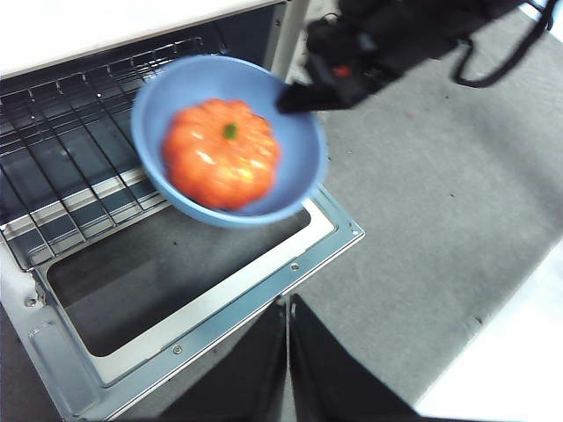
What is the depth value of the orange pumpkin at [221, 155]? 0.295 m.
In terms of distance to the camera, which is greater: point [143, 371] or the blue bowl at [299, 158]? The blue bowl at [299, 158].
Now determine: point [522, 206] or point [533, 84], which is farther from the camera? Point [533, 84].
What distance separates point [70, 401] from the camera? 0.273 m.
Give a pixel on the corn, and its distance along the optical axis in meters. Corn not visible.
